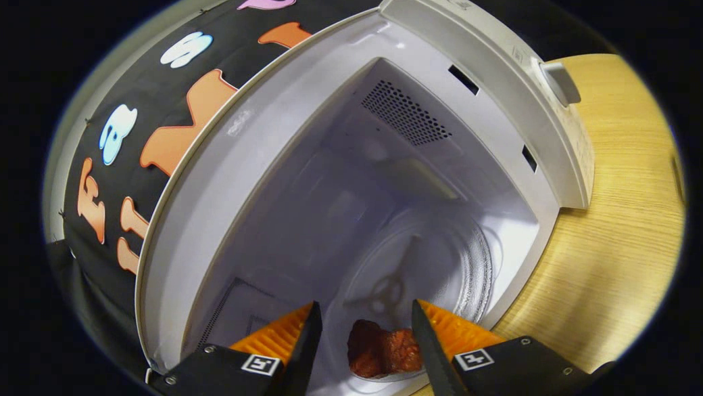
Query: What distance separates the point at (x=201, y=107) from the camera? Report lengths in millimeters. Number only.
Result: 420
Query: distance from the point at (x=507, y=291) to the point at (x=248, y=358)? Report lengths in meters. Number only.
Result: 0.194
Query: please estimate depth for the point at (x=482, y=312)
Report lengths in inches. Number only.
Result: 5.4
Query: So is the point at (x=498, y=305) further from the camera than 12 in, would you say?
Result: No
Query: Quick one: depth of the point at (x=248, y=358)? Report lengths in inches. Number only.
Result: 2.3
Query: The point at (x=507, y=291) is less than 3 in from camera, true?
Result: No
